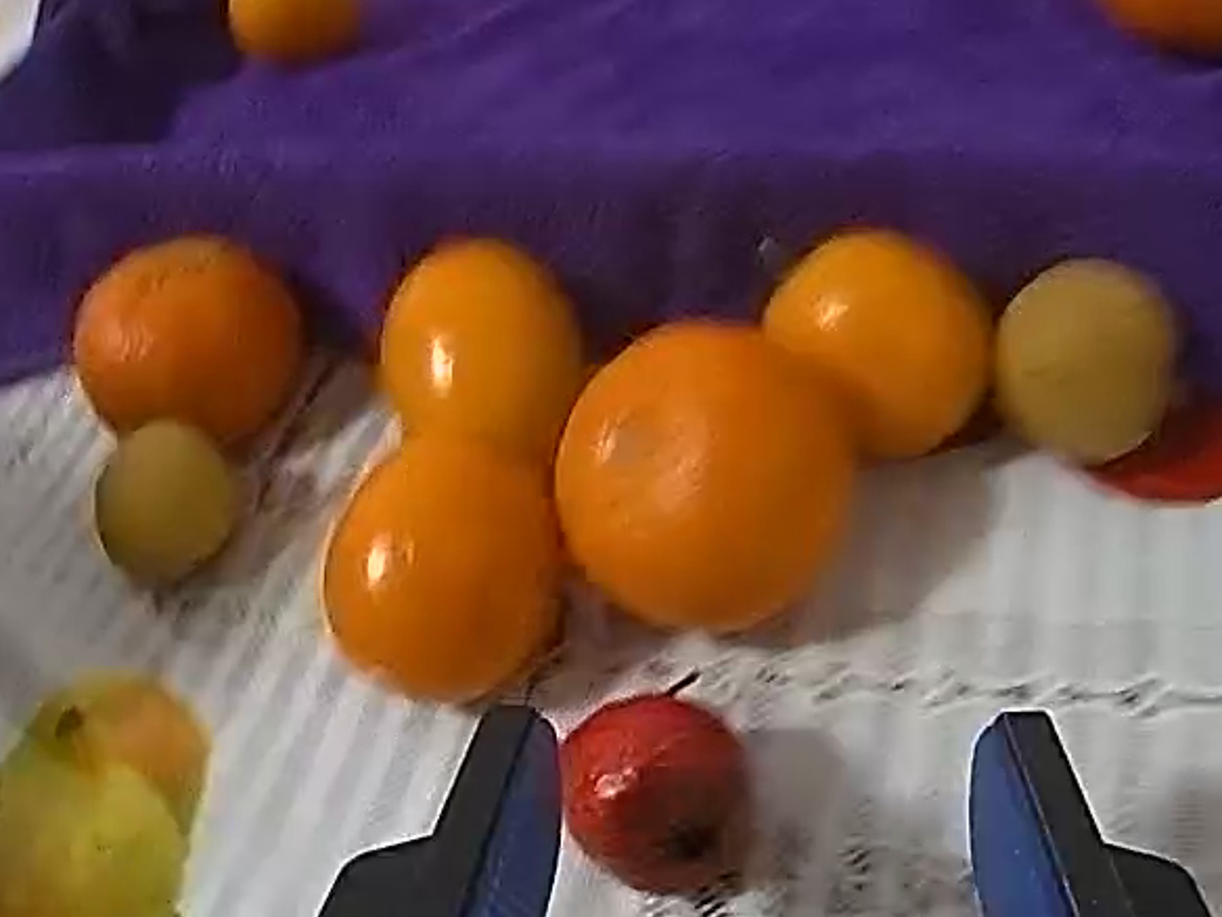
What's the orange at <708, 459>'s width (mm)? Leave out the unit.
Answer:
39
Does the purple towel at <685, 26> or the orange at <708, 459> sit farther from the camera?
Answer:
purple towel
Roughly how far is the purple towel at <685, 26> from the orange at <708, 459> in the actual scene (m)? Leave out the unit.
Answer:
0.161
